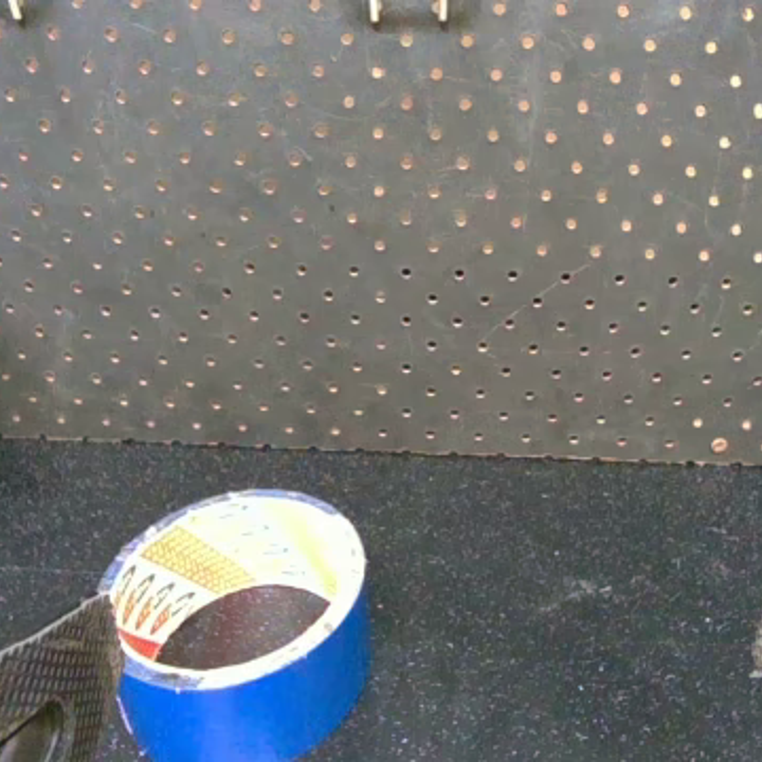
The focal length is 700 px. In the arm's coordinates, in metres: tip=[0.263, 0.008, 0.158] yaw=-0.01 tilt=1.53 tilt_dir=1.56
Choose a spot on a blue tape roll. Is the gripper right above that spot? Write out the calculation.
Blue tape roll: pixel (242, 617)
Where the gripper would land: below the image
Error right in the image ≈ -0.080 m
Error up in the image ≈ 0.124 m
Image right, in the arm's axes = (cos(yaw), sin(yaw)) = (cos(-0.01), sin(-0.01)) = (1.000, -0.010)
Image up, in the arm's axes = (-sin(yaw), cos(yaw)) = (0.010, 1.000)
Move = error right * image right + error up * image up = -0.080 * (1.000, -0.010) + 0.124 * (0.010, 1.000) = (-0.079, 0.125) m
Target = tip + move = (0.263, 0.008) + (-0.079, 0.125) = (0.184, 0.133) m
Distance to move = sqrt((-0.079)^2 + 0.125^2) = 0.148 m
Lined up (within 0.02 m)? 0.148 >= 0.02, so no
